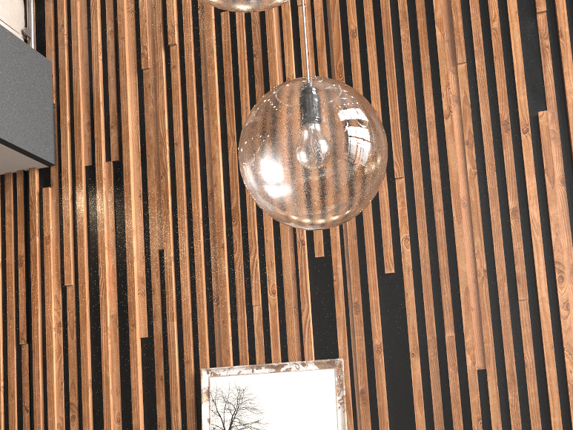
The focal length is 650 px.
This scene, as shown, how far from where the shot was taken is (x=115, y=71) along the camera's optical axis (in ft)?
12.3

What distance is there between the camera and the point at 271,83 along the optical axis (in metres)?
3.45

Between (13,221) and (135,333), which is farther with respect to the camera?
(13,221)

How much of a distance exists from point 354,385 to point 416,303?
49 centimetres

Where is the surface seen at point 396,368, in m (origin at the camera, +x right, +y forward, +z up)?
(0.52, 2.99, -0.72)

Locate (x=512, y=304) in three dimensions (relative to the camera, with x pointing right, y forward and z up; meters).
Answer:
(1.03, 2.92, -0.41)

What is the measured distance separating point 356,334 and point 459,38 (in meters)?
1.51

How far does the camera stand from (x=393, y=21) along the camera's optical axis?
11.1 ft

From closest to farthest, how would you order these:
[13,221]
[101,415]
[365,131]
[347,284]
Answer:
[365,131]
[347,284]
[101,415]
[13,221]

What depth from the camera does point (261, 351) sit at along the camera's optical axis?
318cm

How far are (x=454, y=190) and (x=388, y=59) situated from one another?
74 cm

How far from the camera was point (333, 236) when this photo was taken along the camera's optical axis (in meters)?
3.20

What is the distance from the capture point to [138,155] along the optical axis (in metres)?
3.61

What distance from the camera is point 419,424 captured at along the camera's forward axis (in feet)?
9.46

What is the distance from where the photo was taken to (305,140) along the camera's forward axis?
3.12 ft

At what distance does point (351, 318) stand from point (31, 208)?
1.91m

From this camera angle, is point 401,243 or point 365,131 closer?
point 365,131

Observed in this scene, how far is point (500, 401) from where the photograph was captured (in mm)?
2830

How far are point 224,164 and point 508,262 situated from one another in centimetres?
151

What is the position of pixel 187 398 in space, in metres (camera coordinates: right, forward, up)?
(-0.50, 3.21, -0.93)

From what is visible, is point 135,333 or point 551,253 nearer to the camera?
point 551,253

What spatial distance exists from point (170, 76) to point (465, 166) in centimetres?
165

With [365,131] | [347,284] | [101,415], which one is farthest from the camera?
[101,415]
